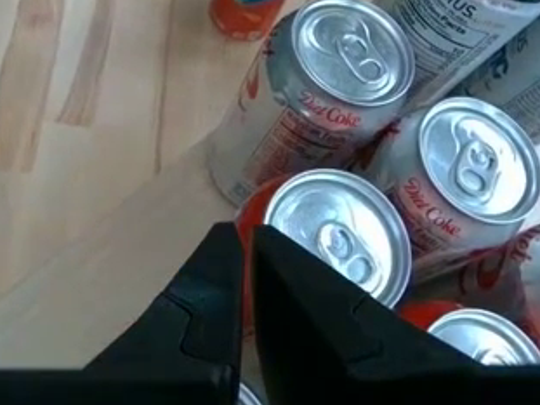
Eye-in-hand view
Input: If I'm looking through this camera, how far away is point (476,225), in inches?
Output: about 8.7 inches
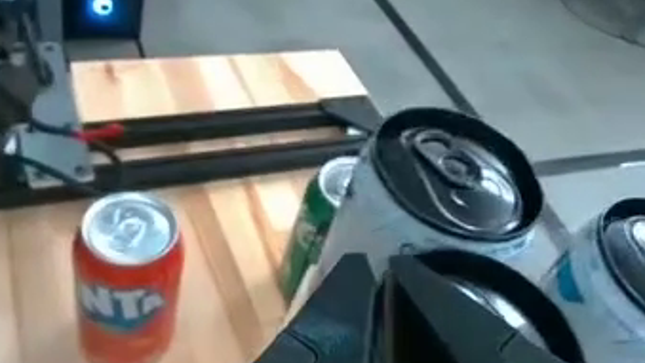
Input: If I'm looking through this camera, how far away is point (625,333), in inches?
Output: about 6.5 inches
